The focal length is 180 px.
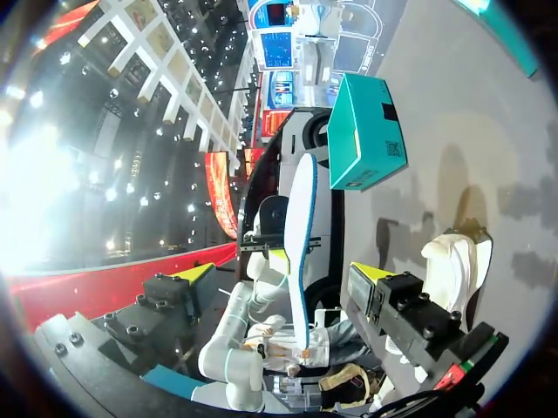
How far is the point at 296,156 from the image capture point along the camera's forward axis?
9.313ft

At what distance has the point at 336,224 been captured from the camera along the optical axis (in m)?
2.702

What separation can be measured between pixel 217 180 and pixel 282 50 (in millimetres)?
5595

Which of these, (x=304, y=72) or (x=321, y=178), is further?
(x=304, y=72)

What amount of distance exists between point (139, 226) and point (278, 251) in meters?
5.871

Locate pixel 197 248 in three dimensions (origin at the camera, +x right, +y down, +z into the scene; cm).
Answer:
(-337.4, 189.1, 658.2)

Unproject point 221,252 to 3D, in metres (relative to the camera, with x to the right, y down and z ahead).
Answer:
(-2.444, 2.054, 6.919)

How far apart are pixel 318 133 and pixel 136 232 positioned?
5430 millimetres

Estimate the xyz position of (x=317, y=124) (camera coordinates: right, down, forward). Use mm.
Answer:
(589, -1292, 2934)

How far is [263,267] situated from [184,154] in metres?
6.766

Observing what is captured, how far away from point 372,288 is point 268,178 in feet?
9.295

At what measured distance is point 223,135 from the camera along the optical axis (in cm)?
747.8

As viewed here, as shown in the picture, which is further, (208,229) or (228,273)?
(208,229)

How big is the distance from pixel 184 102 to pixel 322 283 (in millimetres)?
6774

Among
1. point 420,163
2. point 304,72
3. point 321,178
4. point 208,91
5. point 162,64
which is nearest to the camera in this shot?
point 420,163

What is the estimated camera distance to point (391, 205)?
0.490m

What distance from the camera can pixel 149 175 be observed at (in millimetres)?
4546

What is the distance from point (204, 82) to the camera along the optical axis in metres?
5.855

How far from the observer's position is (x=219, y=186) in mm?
6788

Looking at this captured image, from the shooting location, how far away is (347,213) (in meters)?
0.955

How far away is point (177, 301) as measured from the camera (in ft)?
0.198

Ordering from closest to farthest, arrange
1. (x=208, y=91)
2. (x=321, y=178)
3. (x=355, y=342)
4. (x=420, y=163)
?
(x=420, y=163)
(x=355, y=342)
(x=321, y=178)
(x=208, y=91)

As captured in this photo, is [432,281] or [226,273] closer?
[432,281]
